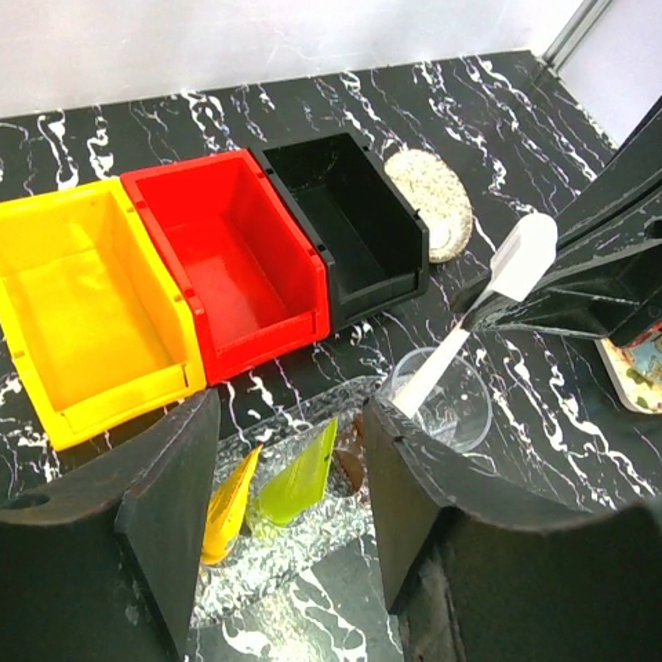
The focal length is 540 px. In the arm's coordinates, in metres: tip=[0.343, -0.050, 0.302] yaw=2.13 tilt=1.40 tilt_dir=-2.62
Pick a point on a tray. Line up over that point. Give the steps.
Tray: at (95, 317)
Spot straight below the gripper: (193, 556)
Gap right in the image ≈ -0.103 m
Gap up in the image ≈ 0.185 m
Image right, in the arm's axes = (cos(yaw), sin(yaw)) = (cos(2.13), sin(2.13)) = (-0.531, 0.848)
Image up, in the arm's axes = (-sin(yaw), cos(yaw)) = (-0.848, -0.531)
Move = gap right · image right + gap up · image up = -0.103 · (-0.531, 0.848) + 0.185 · (-0.848, -0.531) = (-0.102, -0.186) m
Target = tip + move = (0.343, -0.050) + (-0.102, -0.186) = (0.241, -0.236) m
Length of the move = √((-0.102)² + (-0.186)²) = 0.212 m
Lined up to begin with (within 0.02 m)? 0.212 ≥ 0.02, so no
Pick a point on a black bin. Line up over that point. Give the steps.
Black bin: at (368, 235)
Spot straight below the gripper: (193, 556)
Gap right in the image ≈ 0.146 m
Gap up in the image ≈ 0.319 m
Image right, in the arm's axes = (cos(yaw), sin(yaw)) = (cos(2.13), sin(2.13)) = (-0.531, 0.848)
Image up, in the arm's axes = (-sin(yaw), cos(yaw)) = (-0.848, -0.531)
Move = gap right · image right + gap up · image up = 0.146 · (-0.531, 0.848) + 0.319 · (-0.848, -0.531) = (-0.348, -0.046) m
Target = tip + move = (0.343, -0.050) + (-0.348, -0.046) = (-0.005, -0.096) m
Length of the move = √((-0.348)² + (-0.046)²) = 0.351 m
Lined up to begin with (within 0.02 m)? 0.351 ≥ 0.02, so no
